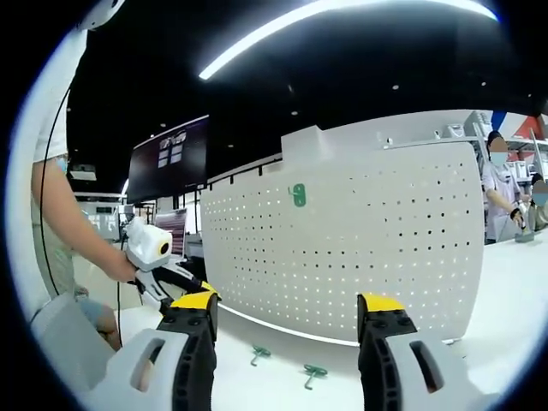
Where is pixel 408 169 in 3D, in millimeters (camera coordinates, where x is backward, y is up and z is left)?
(-238, 66, -203)

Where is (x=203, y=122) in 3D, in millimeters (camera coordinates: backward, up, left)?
(-694, 403, 365)

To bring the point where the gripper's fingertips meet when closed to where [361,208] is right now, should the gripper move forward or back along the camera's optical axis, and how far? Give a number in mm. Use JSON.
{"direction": "forward", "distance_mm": 157}

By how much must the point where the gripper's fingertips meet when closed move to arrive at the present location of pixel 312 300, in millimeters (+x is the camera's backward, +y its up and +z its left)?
(-205, -128, -46)

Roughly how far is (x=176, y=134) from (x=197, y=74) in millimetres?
1272

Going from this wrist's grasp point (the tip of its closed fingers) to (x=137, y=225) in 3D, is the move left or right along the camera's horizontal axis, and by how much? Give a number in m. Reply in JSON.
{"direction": "left", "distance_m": 0.240}

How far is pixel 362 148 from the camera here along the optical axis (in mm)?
2526

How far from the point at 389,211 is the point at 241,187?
334 millimetres

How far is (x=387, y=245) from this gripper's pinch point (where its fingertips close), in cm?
20.6

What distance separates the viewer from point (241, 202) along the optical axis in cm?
43.9

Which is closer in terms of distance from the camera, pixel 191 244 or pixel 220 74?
pixel 220 74

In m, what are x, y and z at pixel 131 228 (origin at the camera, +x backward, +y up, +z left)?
(-0.208, -0.027, 0.238)

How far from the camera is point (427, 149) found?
216 millimetres

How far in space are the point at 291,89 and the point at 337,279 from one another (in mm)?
2555

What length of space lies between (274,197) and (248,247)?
14.1cm

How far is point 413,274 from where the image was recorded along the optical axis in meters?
0.230

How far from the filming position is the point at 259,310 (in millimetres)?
413

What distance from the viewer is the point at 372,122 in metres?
2.399

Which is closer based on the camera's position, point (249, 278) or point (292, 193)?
point (292, 193)

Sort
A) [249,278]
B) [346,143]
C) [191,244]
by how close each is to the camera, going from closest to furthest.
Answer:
[249,278] < [346,143] < [191,244]

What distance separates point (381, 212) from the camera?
0.266m

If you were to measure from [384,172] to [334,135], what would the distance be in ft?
9.520

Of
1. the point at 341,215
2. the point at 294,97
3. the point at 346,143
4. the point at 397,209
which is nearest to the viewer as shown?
the point at 397,209

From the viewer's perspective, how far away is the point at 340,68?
1.663 meters

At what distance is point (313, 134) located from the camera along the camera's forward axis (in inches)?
112.49

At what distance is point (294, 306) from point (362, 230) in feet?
0.714

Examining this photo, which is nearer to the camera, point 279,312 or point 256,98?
point 279,312
